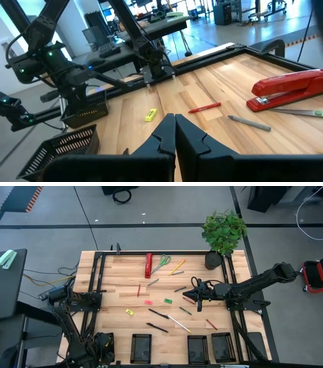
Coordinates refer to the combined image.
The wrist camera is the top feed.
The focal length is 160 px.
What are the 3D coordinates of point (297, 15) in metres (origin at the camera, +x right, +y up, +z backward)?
(2.833, 1.573, -3.334)

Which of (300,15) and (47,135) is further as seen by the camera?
(300,15)

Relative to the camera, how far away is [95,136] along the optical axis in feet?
1.344

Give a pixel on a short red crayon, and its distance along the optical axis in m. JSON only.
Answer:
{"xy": [205, 107], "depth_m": 0.433}

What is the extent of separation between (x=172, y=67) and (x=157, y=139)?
0.628 meters

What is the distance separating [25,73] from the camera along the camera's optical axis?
45.4 cm

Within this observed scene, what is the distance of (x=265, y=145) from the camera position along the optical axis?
11.62 inches

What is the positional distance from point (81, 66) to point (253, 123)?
19.32 inches

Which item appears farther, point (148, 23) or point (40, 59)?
point (148, 23)

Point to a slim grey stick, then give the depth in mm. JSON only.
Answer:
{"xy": [250, 123], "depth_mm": 342}

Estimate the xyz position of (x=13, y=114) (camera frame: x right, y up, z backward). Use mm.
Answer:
(-564, -86, -624)

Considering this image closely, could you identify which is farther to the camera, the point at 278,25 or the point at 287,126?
the point at 278,25

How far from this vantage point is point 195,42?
3773mm

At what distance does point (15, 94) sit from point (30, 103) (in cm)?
152.1

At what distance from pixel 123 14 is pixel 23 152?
2.588m

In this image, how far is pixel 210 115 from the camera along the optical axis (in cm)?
40.8

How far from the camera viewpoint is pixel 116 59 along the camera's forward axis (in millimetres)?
994

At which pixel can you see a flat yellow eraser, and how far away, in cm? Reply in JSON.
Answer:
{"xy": [150, 115], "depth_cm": 48.0}

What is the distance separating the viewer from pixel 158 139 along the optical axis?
0.069 m

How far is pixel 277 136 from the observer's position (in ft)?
0.993
